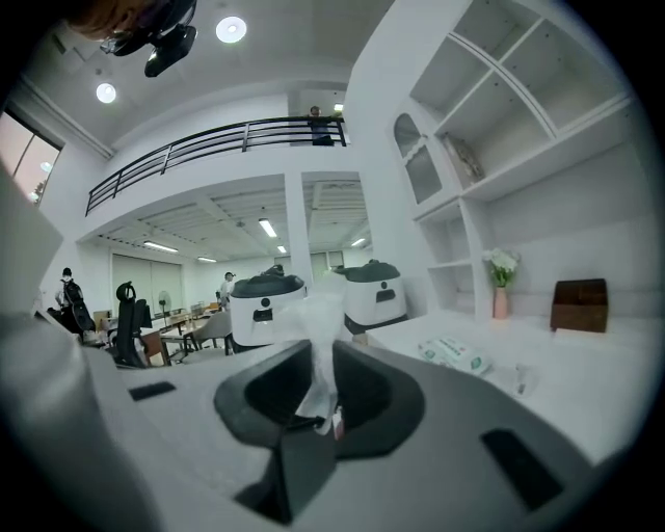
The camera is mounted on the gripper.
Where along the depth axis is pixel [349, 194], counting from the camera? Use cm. ~293.3 cm
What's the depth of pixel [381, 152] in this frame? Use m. ~1.296 m
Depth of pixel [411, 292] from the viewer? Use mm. ~1192 mm
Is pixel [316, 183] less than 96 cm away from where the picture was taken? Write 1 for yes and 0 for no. 0
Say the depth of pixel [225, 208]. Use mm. ~2591 mm
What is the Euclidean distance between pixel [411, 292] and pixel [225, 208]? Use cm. ~324.7 cm
